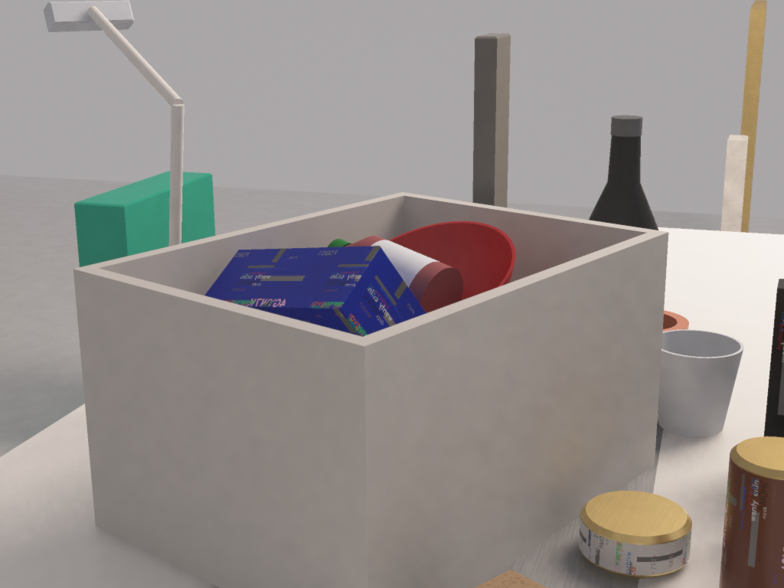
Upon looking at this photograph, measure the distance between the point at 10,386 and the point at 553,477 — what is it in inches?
101.36

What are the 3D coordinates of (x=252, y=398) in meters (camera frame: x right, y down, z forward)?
(-0.095, 0.071, 0.772)

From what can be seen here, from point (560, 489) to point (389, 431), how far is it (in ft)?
0.803

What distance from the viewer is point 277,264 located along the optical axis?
35.94 inches

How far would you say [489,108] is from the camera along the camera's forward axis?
2.216 meters

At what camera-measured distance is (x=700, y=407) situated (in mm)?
1095

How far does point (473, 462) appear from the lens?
0.809 m

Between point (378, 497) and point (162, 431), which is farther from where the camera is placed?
point (162, 431)

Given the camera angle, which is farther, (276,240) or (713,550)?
(276,240)

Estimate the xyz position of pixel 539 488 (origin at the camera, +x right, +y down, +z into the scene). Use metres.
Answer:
(0.115, 0.152, 0.889)

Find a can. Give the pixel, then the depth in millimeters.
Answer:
(635, 534), 847 millimeters

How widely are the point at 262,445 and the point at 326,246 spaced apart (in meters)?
0.337

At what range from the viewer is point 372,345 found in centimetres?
69.8

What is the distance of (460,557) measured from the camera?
2.683 feet

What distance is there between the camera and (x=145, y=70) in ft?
3.660

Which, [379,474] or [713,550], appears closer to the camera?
[379,474]

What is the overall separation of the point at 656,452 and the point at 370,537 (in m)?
0.434

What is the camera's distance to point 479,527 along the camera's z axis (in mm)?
831
